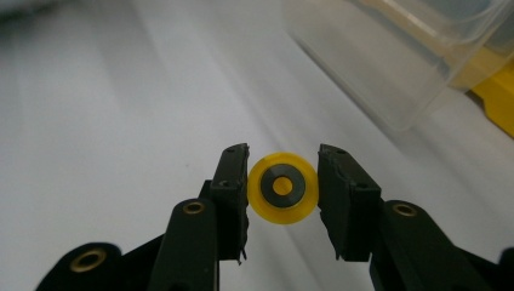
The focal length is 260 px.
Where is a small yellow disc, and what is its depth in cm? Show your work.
Location: (283, 177)
Edges: (283, 153), (283, 223)
Size in pixels = 223 - 153 = 70 px
Actual size ~ 2.3 cm
Distance from the camera = focal length * actual size / size in pixels = 260 * 2.3 / 70 = 8.5 cm
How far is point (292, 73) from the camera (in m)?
0.193
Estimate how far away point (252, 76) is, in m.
0.195
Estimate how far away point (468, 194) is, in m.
0.145
